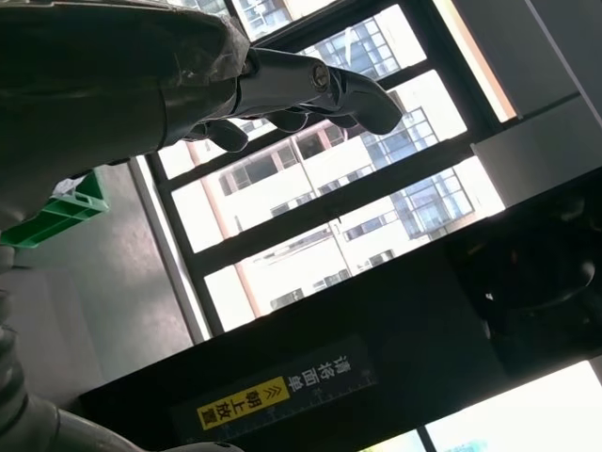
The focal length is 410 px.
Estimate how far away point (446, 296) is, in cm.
33.4
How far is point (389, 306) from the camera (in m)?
0.341
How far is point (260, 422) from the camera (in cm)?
34.6
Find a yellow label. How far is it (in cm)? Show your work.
Position in the image: (269, 393)
Opposite edges: (200, 419), (286, 386)
Size in the image = sqrt((286 - 200)**2 + (419 - 386)**2) = 92 px
Actual size ~ 8.2 cm
Depth = focal length * actual size / size in the image = 410 * 8.2 / 92 = 36.5 cm
